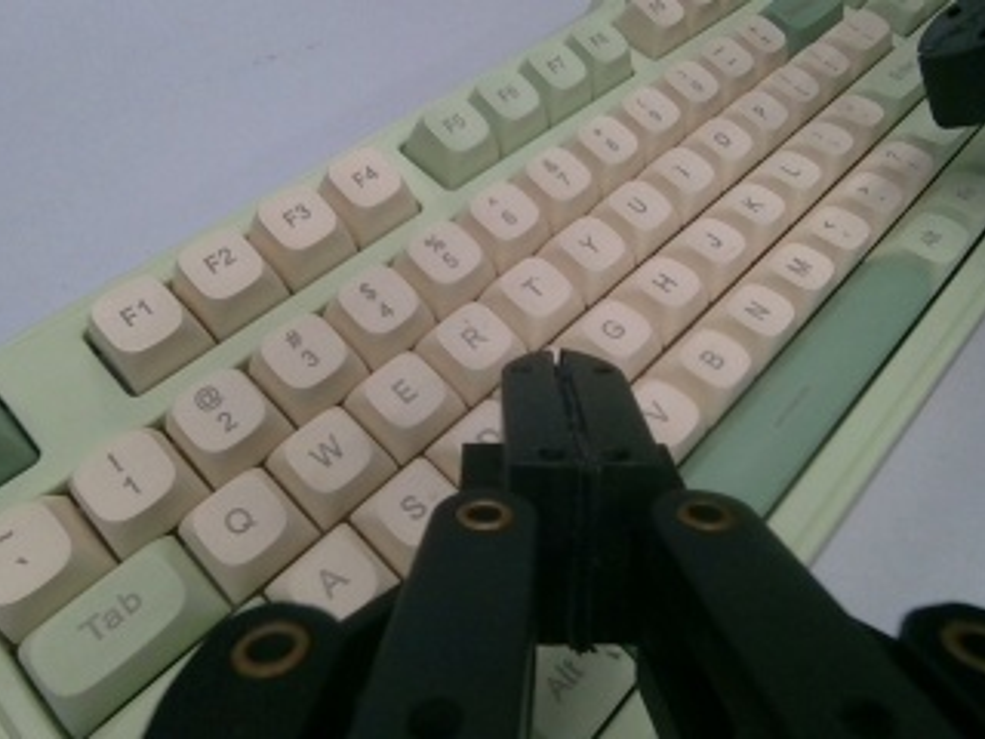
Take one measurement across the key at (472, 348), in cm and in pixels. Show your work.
Physical span ≈ 1.7 cm
Edge pixels: (446, 375), (501, 320)
Span in pixels = √((501 - 446)² + (375 - 320)²) = 78 px
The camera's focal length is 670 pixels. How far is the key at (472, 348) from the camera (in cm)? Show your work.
Distance from the camera = focal length × physical span / span in pixels = 670 × 1.7 / 78 = 14.6 cm
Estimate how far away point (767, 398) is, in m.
0.138
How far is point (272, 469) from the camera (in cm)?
12.3
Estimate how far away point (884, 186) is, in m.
0.175
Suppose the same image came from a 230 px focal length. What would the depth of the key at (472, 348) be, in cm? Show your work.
Distance from the camera = focal length × physical span / span in pixels = 230 × 1.7 / 78 = 5.0 cm
